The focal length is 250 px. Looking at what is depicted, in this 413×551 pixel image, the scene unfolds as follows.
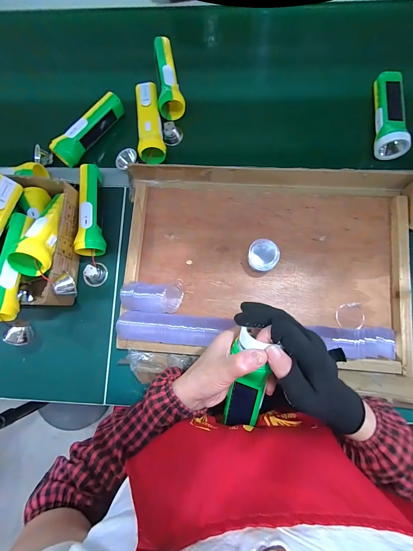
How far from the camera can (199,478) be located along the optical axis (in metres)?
0.203

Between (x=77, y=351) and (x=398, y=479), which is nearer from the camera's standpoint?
(x=398, y=479)

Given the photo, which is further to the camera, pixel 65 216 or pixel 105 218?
pixel 105 218

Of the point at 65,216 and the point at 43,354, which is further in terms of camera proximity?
the point at 43,354

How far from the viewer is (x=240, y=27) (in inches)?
33.80

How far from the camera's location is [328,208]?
1.507 feet

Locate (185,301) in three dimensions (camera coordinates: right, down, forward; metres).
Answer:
(-0.036, 0.045, 0.445)

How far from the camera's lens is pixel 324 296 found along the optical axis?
1.439ft

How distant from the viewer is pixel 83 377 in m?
0.454

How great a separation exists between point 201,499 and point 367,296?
394 millimetres

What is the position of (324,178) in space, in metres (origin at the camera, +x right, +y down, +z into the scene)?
(0.213, -0.175, 0.455)

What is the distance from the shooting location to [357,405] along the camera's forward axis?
0.908ft

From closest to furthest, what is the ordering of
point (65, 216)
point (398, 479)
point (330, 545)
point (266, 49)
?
point (330, 545), point (398, 479), point (65, 216), point (266, 49)

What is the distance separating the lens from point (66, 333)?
46.0cm

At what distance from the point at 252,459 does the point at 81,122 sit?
0.595m

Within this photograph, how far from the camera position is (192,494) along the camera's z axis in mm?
192

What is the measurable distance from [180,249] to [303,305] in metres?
0.240

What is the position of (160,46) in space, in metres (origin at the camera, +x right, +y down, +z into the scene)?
(-0.093, -0.463, 0.509)

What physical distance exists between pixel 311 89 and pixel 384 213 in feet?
2.274

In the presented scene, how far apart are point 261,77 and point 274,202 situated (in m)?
0.766

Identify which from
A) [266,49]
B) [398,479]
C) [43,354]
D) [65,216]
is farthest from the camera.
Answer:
[266,49]

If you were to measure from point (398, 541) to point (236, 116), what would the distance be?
117.6 cm

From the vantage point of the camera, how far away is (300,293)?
44.2 cm
